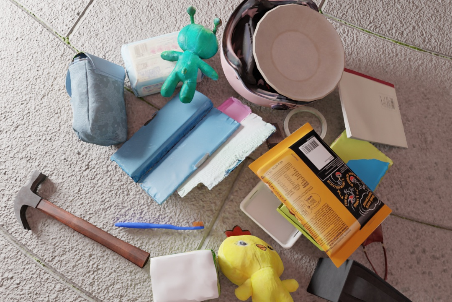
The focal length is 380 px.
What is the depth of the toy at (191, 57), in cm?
78.3
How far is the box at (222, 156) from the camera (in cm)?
77.8
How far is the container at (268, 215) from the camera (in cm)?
77.3
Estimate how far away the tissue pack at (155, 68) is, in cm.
84.8
